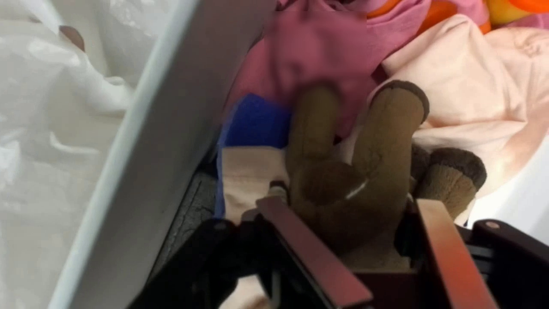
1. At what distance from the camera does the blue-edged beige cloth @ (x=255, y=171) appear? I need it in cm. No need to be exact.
Approximately 18 centimetres
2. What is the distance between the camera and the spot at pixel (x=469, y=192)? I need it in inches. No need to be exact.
Approximately 7 inches
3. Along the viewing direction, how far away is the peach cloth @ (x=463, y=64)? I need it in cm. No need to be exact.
Approximately 19 centimetres
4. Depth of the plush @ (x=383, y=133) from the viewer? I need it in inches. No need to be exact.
Approximately 6 inches
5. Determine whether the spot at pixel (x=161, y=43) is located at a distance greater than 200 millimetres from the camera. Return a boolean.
False
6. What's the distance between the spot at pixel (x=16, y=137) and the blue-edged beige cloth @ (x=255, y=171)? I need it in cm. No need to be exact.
Approximately 12 centimetres
